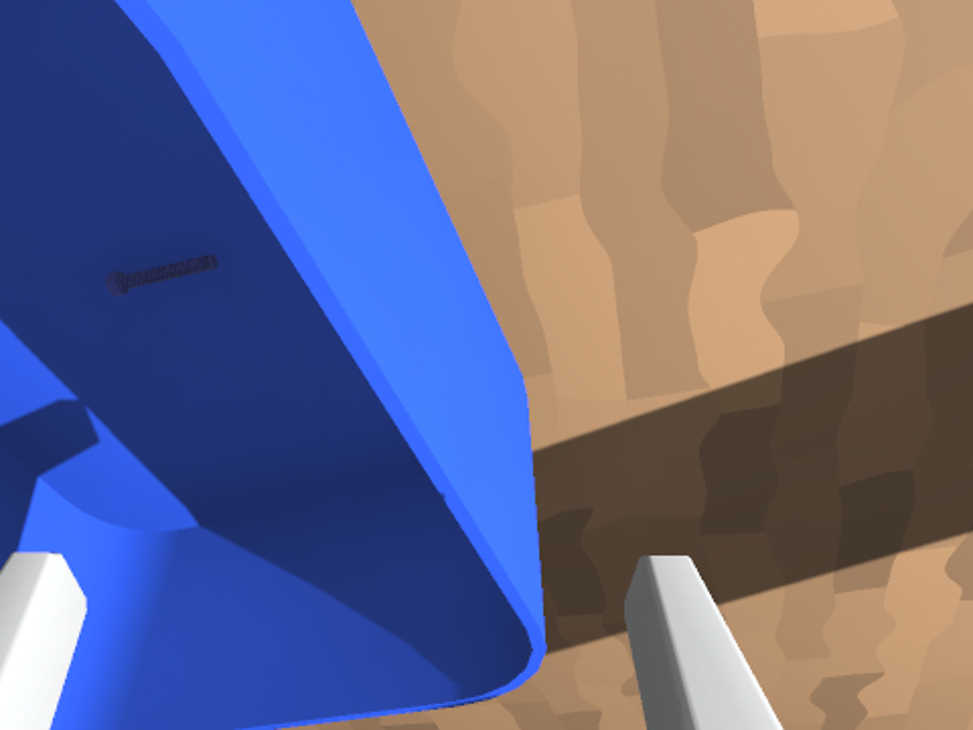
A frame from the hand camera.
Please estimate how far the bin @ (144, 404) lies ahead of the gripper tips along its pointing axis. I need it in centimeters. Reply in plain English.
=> In the gripper's forward direction, the gap from the tips to the bin @ (144, 404) measures 10.6 cm.
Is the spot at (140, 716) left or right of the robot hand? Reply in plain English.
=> Measured against the claw, the spot at (140, 716) lies left.
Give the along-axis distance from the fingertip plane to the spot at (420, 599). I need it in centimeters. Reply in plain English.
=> Moving straight along its axis, the tool tip reaches the level of the spot at (420, 599) after 5.5 cm.
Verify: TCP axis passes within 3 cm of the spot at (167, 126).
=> No.
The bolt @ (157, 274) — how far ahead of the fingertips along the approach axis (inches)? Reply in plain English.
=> For the fingertips to be even with the bolt @ (157, 274), the arm must advance 4.0 in.
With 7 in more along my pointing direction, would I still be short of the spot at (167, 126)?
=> No.
